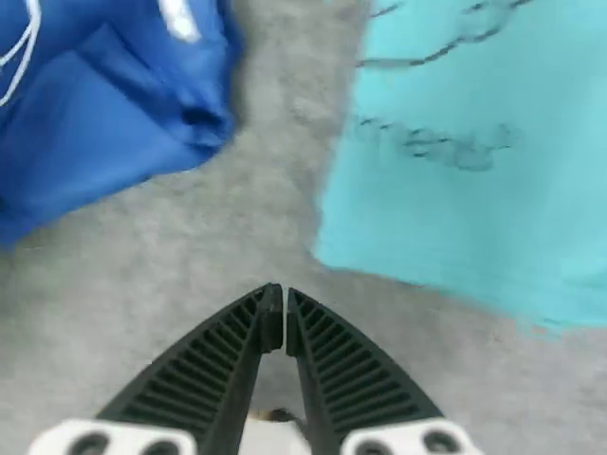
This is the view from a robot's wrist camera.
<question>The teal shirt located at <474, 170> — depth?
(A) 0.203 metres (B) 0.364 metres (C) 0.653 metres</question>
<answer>(A) 0.203 metres</answer>
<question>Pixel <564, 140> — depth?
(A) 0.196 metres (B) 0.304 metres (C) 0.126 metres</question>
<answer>(A) 0.196 metres</answer>
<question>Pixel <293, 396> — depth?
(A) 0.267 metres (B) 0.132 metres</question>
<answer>(A) 0.267 metres</answer>
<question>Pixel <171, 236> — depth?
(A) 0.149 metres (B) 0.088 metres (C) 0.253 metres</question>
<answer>(C) 0.253 metres</answer>
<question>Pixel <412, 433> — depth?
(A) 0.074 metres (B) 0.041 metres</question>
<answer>(A) 0.074 metres</answer>
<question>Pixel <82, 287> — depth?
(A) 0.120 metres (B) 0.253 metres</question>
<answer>(B) 0.253 metres</answer>
